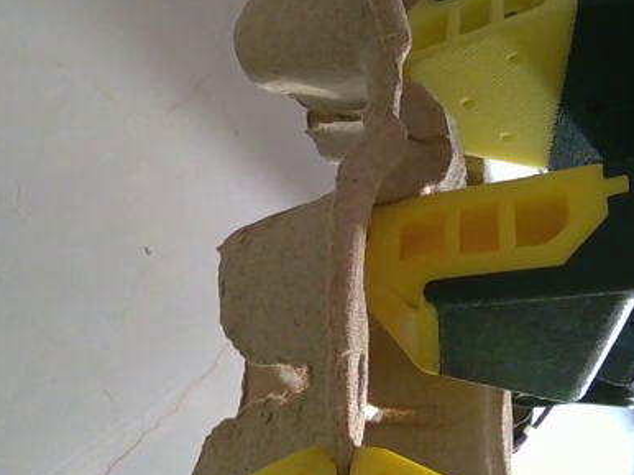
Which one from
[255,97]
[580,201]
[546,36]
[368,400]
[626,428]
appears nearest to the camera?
[580,201]

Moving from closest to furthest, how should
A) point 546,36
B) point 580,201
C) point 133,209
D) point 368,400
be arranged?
1. point 580,201
2. point 546,36
3. point 368,400
4. point 133,209

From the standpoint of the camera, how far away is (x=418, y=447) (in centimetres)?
16.2

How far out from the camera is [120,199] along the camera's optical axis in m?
0.328

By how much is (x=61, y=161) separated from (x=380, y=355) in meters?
0.207

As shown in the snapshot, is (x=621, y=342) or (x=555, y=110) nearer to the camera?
(x=621, y=342)

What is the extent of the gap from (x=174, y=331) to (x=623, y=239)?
27.3 cm

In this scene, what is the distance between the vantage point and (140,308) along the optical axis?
1.083ft

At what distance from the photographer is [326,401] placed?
3.51 inches

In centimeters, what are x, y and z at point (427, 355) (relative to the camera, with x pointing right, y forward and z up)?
(2.3, 13.3, -2.4)

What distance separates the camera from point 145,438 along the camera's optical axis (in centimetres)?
32.5

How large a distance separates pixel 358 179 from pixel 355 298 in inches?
0.80

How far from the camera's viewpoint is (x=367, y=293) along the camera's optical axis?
134mm

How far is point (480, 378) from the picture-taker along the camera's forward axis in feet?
0.461

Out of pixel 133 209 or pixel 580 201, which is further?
pixel 133 209

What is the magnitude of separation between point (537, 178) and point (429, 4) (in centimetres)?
6.9

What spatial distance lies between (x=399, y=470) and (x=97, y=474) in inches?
10.40

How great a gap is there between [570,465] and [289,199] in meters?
0.450

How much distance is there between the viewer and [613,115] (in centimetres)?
16.2

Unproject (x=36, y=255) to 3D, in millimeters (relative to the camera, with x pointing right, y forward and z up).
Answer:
(-127, 296, -8)

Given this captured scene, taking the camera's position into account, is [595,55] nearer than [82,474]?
Yes

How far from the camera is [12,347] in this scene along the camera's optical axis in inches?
11.23

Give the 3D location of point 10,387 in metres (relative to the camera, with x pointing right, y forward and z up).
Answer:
(-0.134, 0.283, -0.065)
